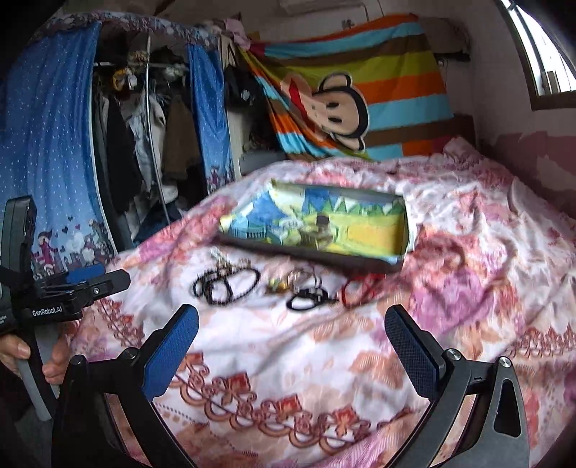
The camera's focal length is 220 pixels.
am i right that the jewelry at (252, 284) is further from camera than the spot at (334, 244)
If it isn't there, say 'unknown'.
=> Nope.
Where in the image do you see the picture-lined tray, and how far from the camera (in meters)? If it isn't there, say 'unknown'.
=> (360, 232), 0.413 m
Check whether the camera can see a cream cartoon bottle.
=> Nope.
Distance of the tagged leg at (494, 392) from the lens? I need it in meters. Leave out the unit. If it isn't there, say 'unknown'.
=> unknown
